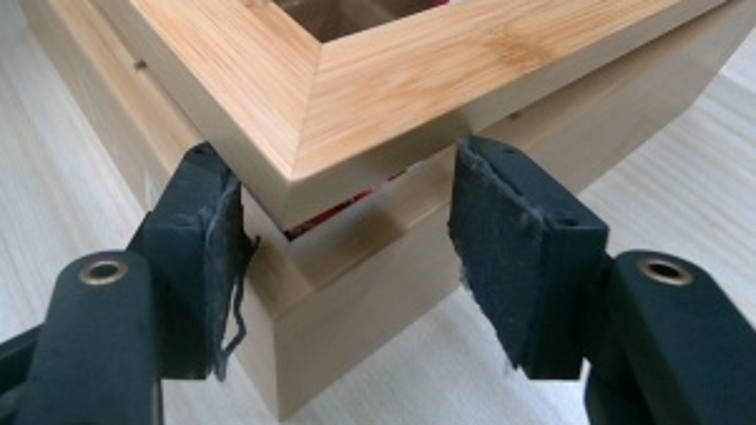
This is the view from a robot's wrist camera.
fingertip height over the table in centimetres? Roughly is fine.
Approximately 8 cm.
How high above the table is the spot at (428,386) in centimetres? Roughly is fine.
Approximately 0 cm.
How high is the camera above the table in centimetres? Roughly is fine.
Approximately 17 cm.
